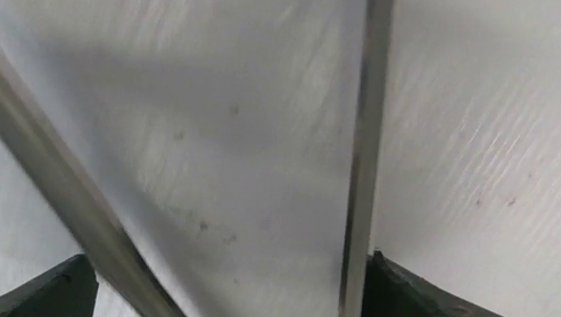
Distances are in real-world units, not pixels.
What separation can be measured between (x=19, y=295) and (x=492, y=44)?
12.8cm

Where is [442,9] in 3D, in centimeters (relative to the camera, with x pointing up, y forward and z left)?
(3.6, 12.8, -3.9)

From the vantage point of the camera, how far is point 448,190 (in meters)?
0.146

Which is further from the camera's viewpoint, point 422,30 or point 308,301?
point 308,301

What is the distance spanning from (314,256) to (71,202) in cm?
7.5

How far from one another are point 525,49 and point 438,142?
0.100 feet

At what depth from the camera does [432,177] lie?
0.145 metres

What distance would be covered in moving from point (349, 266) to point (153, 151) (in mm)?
70

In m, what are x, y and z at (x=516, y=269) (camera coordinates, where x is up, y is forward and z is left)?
(-0.035, 0.158, -0.073)

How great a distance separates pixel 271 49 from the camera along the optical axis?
5.06 inches

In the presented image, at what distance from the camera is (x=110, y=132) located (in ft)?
0.435

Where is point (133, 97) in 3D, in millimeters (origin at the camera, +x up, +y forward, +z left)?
(16, 130, 39)

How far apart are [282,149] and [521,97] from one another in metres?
0.064

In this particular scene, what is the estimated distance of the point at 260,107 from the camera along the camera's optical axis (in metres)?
0.134

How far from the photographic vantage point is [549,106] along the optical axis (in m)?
0.139

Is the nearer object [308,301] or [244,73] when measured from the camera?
[244,73]

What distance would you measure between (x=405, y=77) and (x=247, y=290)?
79mm

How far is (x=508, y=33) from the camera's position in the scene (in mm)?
132

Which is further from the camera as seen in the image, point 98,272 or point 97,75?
point 98,272

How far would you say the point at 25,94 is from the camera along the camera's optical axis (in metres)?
0.127

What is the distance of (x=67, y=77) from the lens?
0.127 m
